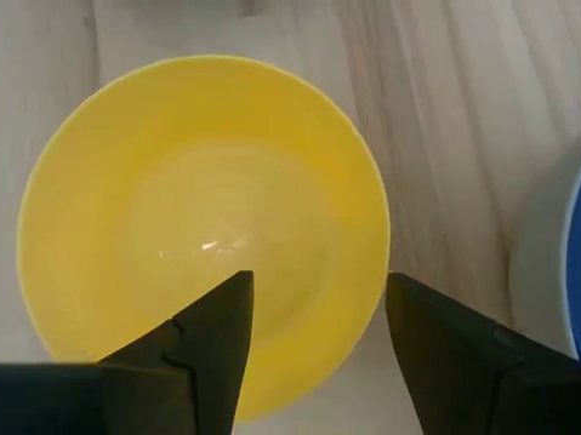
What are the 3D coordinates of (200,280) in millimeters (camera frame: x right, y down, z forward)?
(-37, 26, 160)

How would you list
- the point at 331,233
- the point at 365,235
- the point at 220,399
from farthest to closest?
1. the point at 331,233
2. the point at 365,235
3. the point at 220,399

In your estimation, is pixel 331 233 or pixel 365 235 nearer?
pixel 365 235

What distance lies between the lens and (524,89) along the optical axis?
0.572ft

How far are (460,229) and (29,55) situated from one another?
21.1 cm

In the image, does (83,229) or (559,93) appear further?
(559,93)

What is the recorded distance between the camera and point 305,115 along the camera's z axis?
0.443ft

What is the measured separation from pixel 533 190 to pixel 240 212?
4.92 inches

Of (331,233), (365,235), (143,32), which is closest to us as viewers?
(365,235)

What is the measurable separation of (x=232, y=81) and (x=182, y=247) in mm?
69

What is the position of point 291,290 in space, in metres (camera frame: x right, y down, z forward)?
(0.000, 0.029, 0.159)

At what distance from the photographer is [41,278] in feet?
0.41

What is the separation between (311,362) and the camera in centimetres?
12.6

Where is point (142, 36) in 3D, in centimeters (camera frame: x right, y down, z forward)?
(-6.9, -8.4, 18.3)

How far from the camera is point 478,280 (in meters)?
0.16

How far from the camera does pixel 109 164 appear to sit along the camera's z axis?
0.480ft

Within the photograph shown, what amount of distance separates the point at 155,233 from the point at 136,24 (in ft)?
0.33

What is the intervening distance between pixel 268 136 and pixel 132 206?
63 millimetres

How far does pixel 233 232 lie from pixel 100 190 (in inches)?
2.09

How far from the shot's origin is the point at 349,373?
0.16 metres

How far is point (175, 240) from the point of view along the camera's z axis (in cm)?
16.2

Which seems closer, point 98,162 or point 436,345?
point 436,345

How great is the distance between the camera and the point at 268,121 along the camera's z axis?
0.481 ft
